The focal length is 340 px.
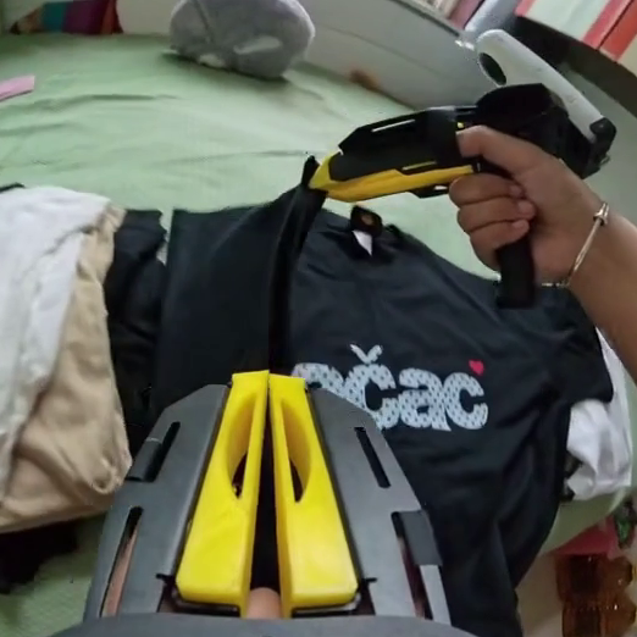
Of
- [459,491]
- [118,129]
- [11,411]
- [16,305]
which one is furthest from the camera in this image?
[118,129]

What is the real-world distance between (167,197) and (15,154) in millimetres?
345

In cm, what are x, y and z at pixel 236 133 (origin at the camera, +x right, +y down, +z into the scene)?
(-15.9, -39.7, 67.1)

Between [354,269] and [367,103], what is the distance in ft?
3.65

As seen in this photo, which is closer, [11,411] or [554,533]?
[11,411]

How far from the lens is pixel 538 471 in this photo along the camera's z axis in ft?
1.44

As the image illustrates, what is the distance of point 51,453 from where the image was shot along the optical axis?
17.7 centimetres

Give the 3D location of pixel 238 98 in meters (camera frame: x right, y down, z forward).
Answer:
(-0.193, -0.610, 0.836)

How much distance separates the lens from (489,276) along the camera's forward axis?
0.71m

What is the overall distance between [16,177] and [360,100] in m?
1.24

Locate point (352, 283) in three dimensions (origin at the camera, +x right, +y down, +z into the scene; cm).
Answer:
(4.9, -5.1, 50.4)

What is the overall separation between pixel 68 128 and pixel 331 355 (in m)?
0.67

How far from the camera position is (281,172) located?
2.037ft

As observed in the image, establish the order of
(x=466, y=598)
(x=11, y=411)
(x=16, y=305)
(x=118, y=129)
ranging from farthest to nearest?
(x=118, y=129), (x=466, y=598), (x=16, y=305), (x=11, y=411)

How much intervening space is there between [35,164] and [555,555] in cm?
202.0

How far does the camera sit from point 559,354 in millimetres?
520

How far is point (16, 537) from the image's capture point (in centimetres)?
15.7

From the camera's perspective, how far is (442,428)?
16.91 inches

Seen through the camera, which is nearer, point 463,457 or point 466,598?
point 466,598

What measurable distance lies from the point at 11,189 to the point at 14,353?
0.989 feet

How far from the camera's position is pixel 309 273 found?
475 millimetres

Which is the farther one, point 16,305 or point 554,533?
point 554,533

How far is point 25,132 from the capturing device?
47.9 cm
